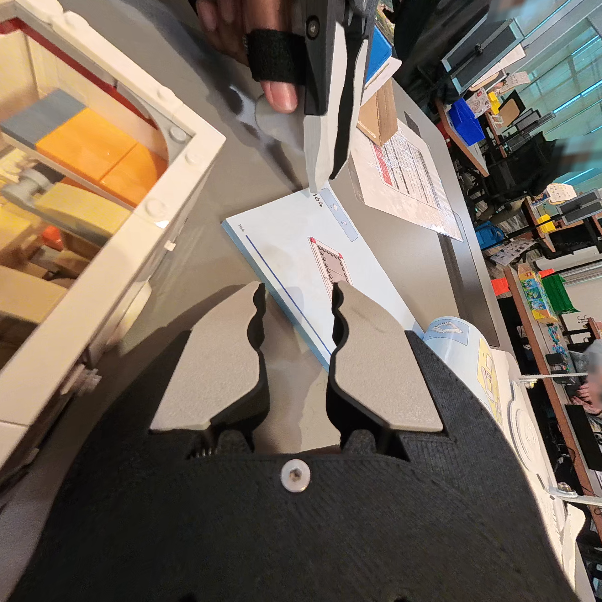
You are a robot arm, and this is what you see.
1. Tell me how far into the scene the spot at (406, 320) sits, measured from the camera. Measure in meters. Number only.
0.251
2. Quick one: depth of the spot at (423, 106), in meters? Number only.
1.819
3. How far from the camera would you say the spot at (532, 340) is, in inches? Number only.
48.3
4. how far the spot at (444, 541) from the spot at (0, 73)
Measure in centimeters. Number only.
15.4
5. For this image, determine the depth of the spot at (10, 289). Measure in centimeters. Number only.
4.8
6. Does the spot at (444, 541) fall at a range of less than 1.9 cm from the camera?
no
